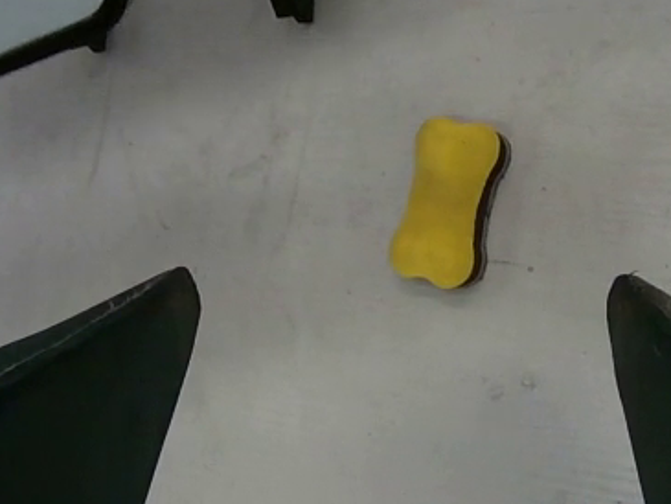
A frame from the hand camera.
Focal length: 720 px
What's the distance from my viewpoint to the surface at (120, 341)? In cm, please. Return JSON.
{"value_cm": 12.2}
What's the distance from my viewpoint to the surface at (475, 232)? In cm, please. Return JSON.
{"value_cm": 30.1}
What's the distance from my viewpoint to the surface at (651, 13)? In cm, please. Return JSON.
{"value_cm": 28.0}
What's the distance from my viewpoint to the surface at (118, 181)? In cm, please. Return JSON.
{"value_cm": 43.6}
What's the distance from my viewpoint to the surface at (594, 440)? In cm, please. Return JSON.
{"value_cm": 28.5}
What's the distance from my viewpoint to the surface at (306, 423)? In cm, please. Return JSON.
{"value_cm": 35.8}
